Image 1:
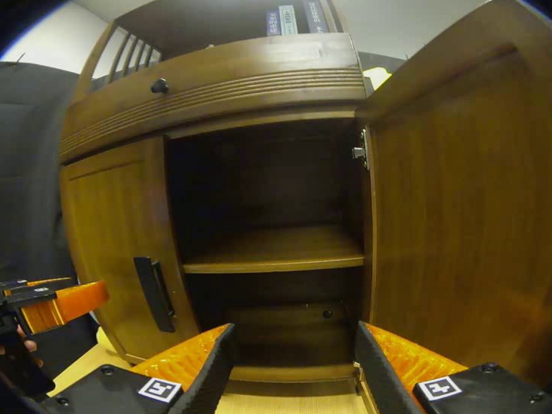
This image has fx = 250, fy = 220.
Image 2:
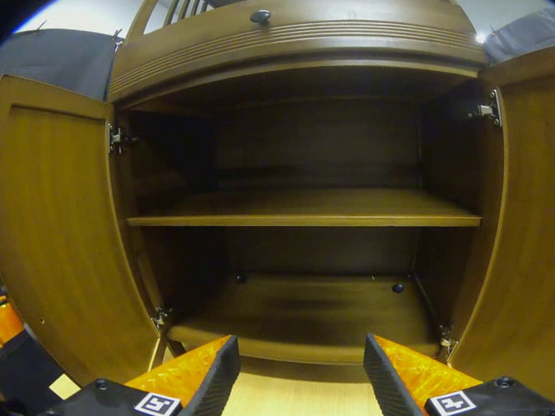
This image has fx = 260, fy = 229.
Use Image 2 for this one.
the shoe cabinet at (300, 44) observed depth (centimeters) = 24.9
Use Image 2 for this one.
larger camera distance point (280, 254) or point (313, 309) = point (280, 254)
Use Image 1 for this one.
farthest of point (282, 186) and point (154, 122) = point (282, 186)
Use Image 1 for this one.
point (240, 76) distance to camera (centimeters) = 37.8
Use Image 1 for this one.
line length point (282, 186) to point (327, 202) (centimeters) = 14.4
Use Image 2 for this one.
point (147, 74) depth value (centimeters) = 30.6
